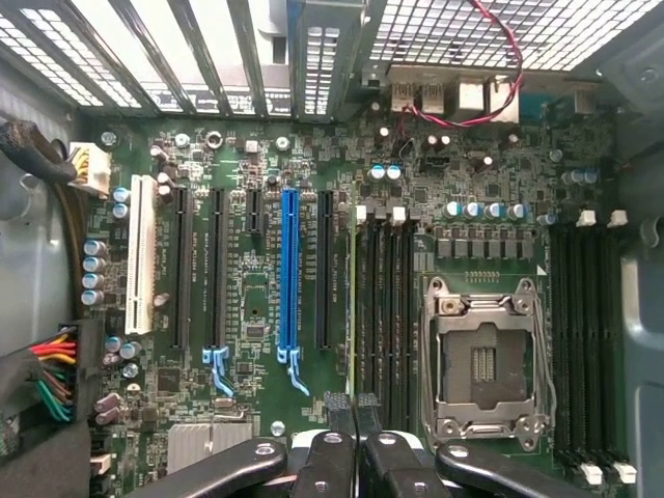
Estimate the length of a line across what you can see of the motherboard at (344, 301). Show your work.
Physical span: about 28.3 cm
Endpoints: (86, 308), (569, 295)
Apparent span = sqrt((569 - 86)^2 + (308 - 295)^2) = 483 px
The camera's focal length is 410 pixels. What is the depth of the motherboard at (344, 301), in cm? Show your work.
Distance from the camera = focal length * physical span / apparent span = 410 * 28.3 / 483 = 24.0 cm
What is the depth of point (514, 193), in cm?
25.2
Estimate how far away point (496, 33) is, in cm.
18.6
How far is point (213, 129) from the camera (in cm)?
24.1
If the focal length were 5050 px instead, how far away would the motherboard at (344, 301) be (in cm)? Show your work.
Distance from the camera = focal length * physical span / apparent span = 5050 * 28.3 / 483 = 295.9 cm
